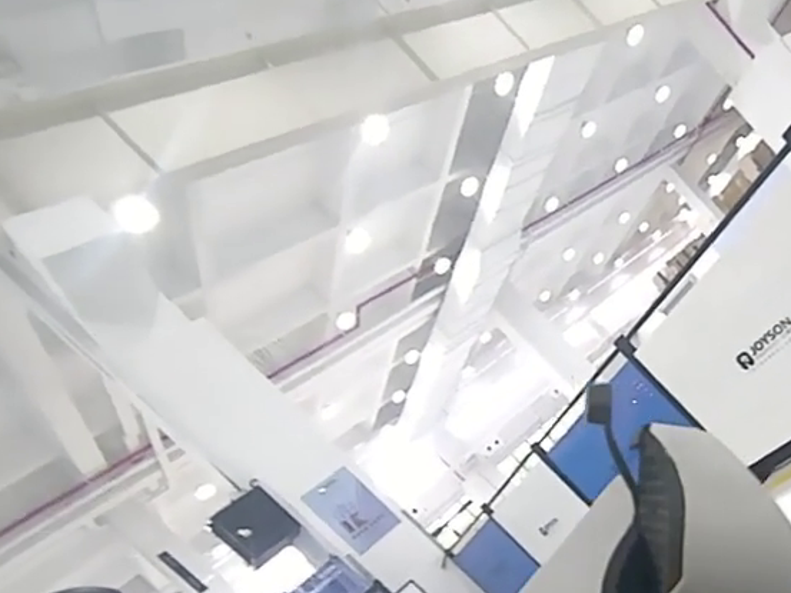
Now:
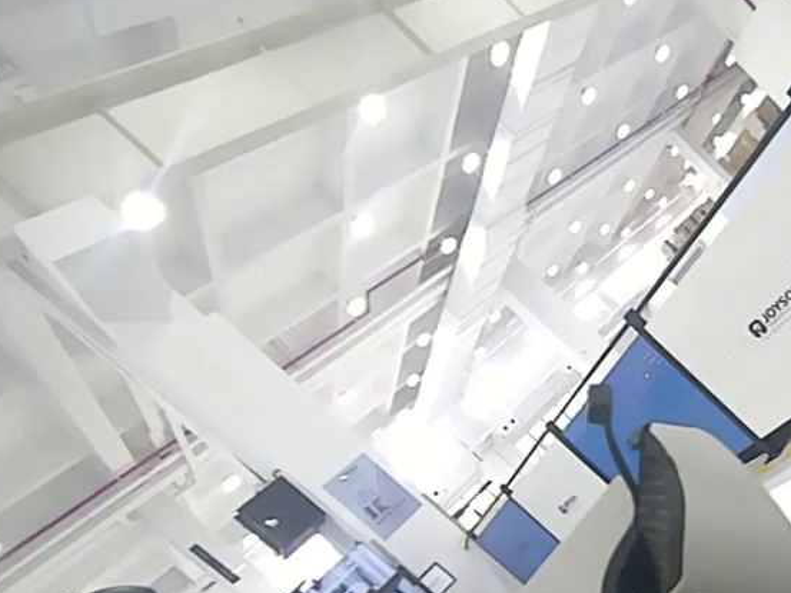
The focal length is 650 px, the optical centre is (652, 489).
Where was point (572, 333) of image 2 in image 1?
[561, 358]
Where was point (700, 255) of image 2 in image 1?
[690, 287]
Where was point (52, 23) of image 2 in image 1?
[59, 26]
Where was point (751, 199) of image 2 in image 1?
[743, 235]
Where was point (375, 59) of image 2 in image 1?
[380, 81]
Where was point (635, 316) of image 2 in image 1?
[625, 343]
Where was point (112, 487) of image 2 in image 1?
[81, 490]
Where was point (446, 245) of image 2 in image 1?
[440, 265]
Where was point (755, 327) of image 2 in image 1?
[743, 359]
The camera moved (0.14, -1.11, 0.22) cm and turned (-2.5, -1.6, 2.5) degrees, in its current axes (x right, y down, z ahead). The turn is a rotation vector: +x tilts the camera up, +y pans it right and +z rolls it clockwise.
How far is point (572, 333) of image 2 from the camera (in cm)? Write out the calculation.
Match in image 1: (561, 358)
Lens distortion: small
Corrected for the turn = (561, 358) rotated by (2.5, 1.6, -2.5) degrees = (572, 332)
Shift in y = 332 - 333 = -1 px, too small to triangulate
Depth by eye ~ 885.8 cm
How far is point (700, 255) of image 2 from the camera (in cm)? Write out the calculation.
Match in image 1: (690, 287)
Lens distortion: small
Corrected for the turn = (690, 287) rotated by (2.5, 1.6, -2.5) degrees = (699, 253)
Shift in y = 253 - 255 = -2 px, too small to triangulate
Depth by eye ~ 273.9 cm
